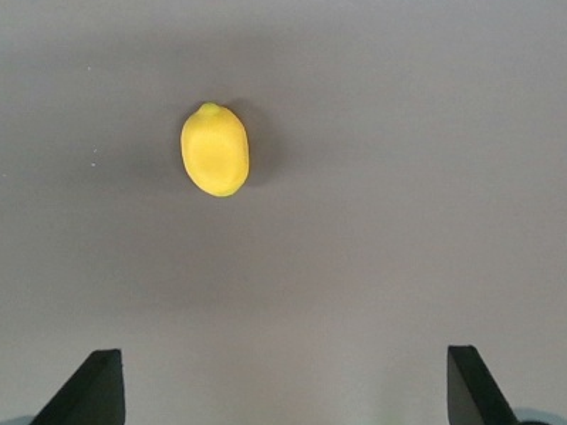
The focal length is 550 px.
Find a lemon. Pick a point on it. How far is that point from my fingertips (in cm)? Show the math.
Where the fingertips would meet: at (285, 357), depth ≈ 16.4 cm
Lemon: at (215, 144), depth ≈ 50.4 cm
Forward = object depth − fingertip depth = 50.4 − 16.4 = 34.0 cm
Right of the fingertips ≈ -8.7 cm
Down from the fingertips ≈ -7.2 cm
Distance = √(forward² + right² + down²) = √(34.0² + (-8.7)² + (-7.2)²) = 35.8 cm
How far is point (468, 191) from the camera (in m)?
0.573
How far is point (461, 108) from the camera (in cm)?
54.5
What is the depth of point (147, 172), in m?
0.564
